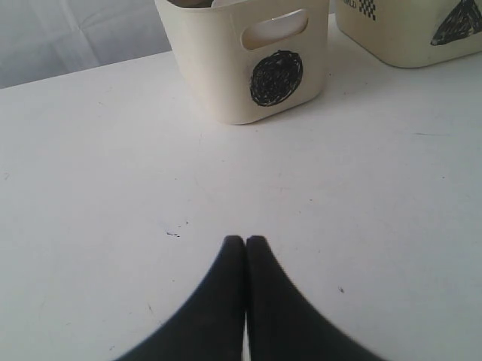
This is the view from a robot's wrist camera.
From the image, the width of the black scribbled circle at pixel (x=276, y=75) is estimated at 7 cm.
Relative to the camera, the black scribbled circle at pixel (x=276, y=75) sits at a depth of 43 cm.
